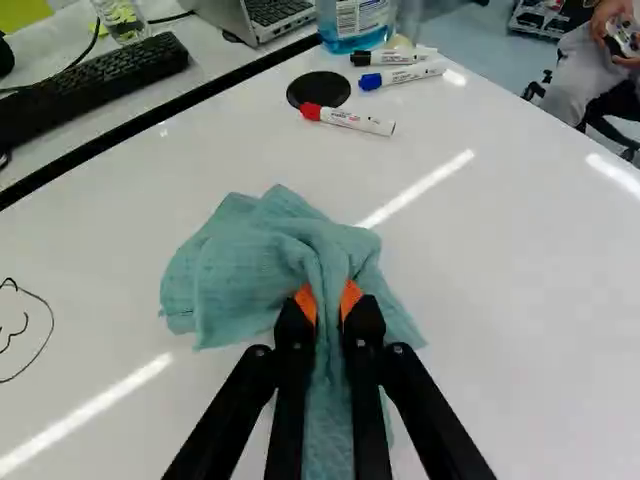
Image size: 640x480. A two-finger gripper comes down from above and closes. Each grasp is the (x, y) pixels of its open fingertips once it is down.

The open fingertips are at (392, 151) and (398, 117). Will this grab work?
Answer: No

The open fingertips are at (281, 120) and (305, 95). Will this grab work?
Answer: No

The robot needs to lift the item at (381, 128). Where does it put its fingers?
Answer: [[340, 139], [355, 109]]

